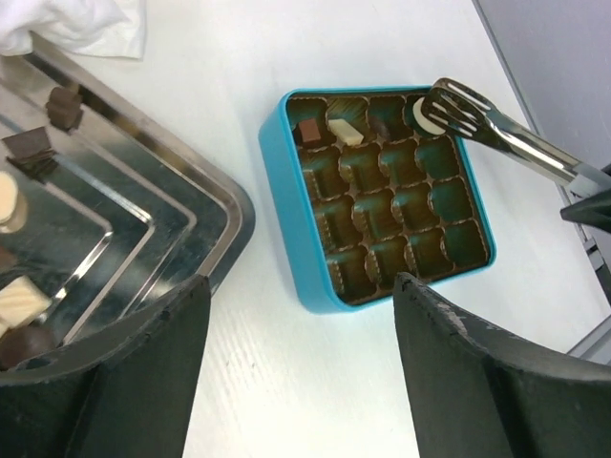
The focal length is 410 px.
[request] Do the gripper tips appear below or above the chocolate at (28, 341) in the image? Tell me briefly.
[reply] In the image, the gripper tips are above the chocolate at (28, 341).
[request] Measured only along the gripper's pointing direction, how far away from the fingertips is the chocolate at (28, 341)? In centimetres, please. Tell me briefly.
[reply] The gripper's remaining advance to be level with the chocolate at (28, 341) is 2.8 cm.
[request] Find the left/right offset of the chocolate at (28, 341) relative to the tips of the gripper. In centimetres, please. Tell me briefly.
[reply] The left/right gap between the gripper fingers and the chocolate at (28, 341) measures 17.0 cm left.
